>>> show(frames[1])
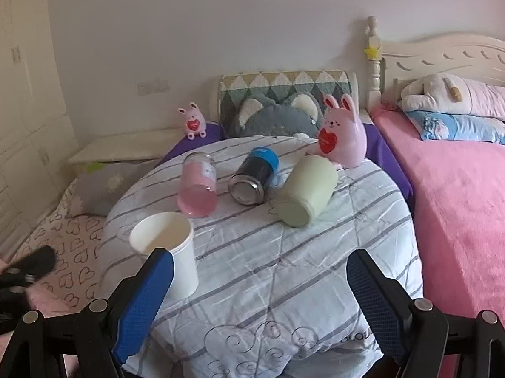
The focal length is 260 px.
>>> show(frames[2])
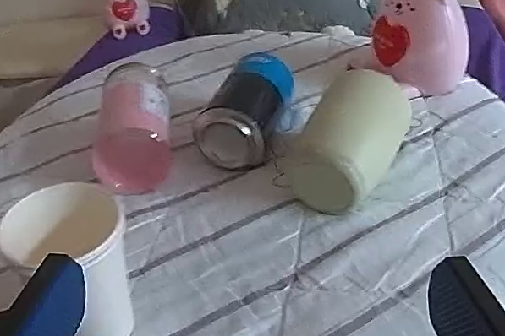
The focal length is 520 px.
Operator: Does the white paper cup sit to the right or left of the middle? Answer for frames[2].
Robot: left
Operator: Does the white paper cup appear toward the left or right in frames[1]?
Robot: left
